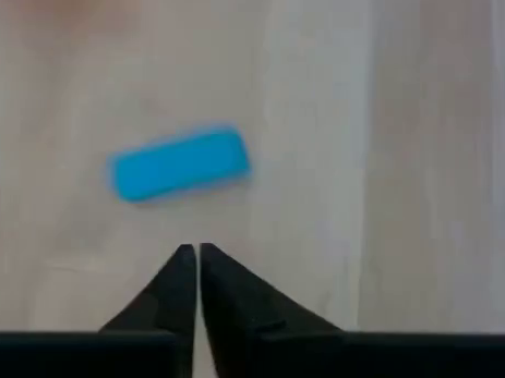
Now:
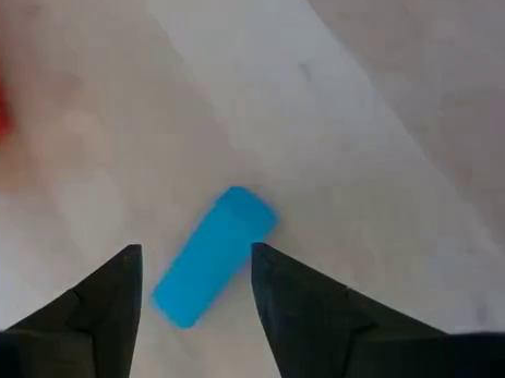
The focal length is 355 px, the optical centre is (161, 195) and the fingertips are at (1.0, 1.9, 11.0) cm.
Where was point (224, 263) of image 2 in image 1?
[183, 173]
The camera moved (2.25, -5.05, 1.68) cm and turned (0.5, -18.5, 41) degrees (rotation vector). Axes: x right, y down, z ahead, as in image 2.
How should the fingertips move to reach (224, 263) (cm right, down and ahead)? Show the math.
In image 1: (183, 173)
Lens distortion: small
With the camera's turn undone = (183, 173) rotated by (-0.5, 18.5, -41) degrees = (273, 124)
Shift in y = 124 − 263 = -139 px
Pixels from centre = 124 − 195 = -71 px
Depth = (focal length × move down − pixels from centre × move ahead) ÷ shift = (355 × (-5.05) − (-71) × 1.68) ÷ (-139) = (-1792.75 − (-119.28)) ÷ (-139) = -1673.47 ÷ (-139) = 12.0 cm
Right of the camera = (x − centre x) × depth ÷ focal length = (224 − 161) × 12.0 ÷ 355 = 2.1 cm
Down from the camera = (y − centre y) × depth ÷ focal length = (263 − 195) × 12.0 ÷ 355 = 2.3 cm
Offset = (right, down, depth) − fingertips = (2.1, 2.3, 12.0) − (1.0, 1.9, 11.0) = (1.1, 0.4, 1.0) cm
Between the fingers? maybe
